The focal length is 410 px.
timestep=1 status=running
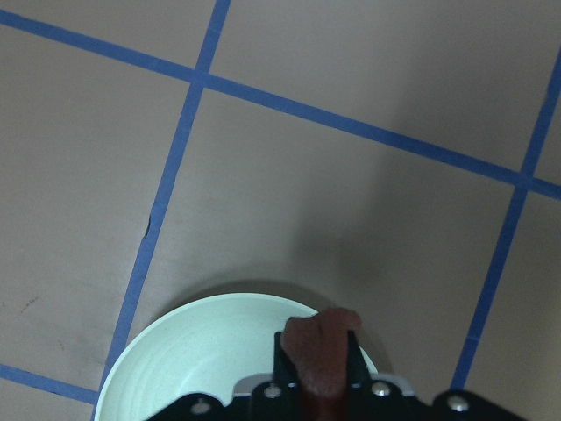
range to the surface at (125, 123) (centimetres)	28.4
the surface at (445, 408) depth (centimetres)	10.4
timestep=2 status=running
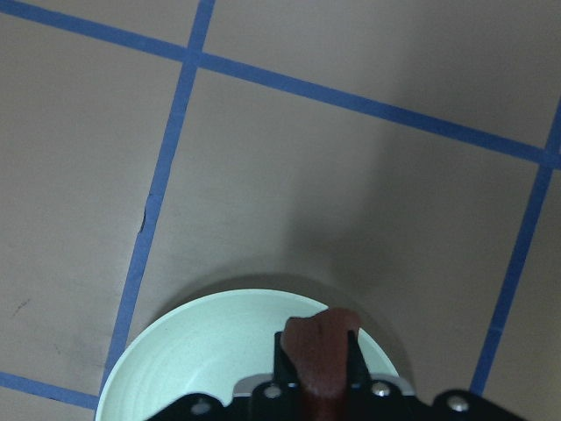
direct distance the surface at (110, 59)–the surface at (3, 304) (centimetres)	17.8
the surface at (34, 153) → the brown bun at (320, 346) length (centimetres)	23.0
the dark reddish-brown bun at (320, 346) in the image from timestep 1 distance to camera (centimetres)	14.1
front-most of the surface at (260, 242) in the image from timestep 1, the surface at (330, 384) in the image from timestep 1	surface at (330, 384) in the image from timestep 1
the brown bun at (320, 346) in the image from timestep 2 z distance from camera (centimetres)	14.1
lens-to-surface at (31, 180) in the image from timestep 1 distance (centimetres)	28.5
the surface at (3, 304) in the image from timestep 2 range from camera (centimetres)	27.1
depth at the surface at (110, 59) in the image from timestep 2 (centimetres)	26.0
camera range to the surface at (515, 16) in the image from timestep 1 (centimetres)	28.1
